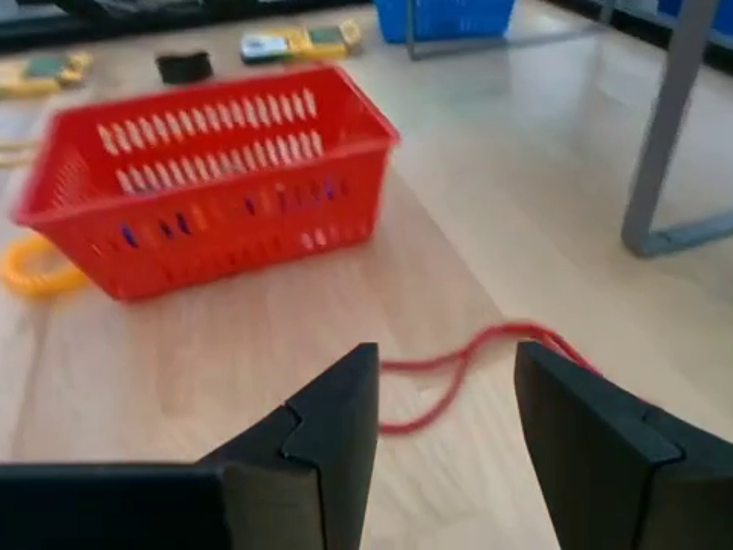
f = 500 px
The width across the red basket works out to 14.4 cm.
